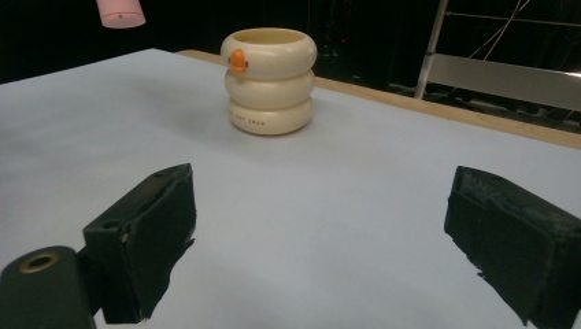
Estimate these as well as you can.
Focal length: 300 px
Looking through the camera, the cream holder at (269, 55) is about 28.5 cm away.
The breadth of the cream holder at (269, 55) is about 9.6 cm.
